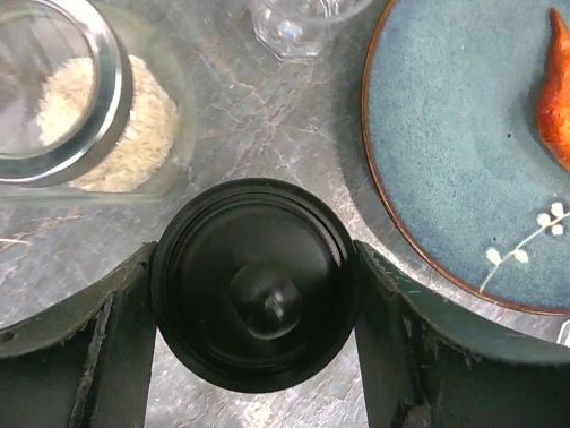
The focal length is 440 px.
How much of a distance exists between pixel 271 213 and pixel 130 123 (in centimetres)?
13.2

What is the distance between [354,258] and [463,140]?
0.490 feet

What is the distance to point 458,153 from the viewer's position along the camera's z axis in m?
0.248

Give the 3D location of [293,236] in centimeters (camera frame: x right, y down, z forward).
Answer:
(0.2, 0.6, 12.7)

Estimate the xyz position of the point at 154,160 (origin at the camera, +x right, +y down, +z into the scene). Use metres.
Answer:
(-0.070, -0.029, 0.235)

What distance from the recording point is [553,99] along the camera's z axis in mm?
235

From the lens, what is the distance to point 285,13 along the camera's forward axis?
239mm

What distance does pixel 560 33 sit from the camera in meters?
0.248

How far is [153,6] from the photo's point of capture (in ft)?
0.791

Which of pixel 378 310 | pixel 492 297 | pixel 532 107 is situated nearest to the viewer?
pixel 378 310

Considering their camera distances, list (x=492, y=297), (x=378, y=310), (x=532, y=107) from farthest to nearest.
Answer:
(x=532, y=107) → (x=492, y=297) → (x=378, y=310)

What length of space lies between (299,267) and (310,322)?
0.62 inches

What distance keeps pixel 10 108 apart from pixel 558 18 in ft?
1.010

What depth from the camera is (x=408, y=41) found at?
0.236 m

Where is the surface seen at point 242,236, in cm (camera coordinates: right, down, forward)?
(-1.2, 0.6, 12.5)

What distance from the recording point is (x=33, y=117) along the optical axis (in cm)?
23.0

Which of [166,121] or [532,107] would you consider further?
[532,107]

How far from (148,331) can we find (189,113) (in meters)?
0.150

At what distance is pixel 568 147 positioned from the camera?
0.230m

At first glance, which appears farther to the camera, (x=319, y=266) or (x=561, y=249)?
(x=561, y=249)

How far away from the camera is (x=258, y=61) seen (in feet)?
0.809

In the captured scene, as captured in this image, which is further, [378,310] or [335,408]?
[335,408]

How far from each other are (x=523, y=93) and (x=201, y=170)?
186 millimetres
